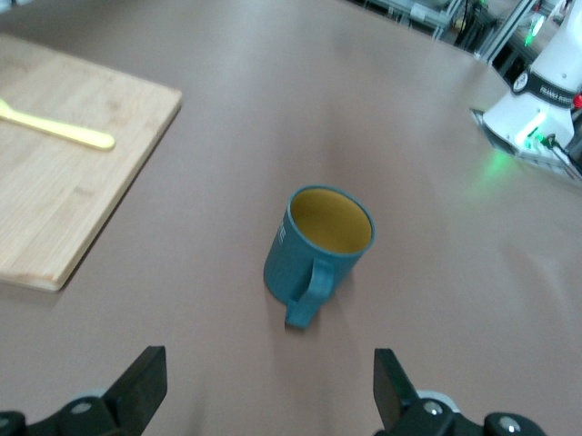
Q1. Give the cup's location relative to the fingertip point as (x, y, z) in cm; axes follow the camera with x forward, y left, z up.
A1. (17.5, -4.1, 5.5)

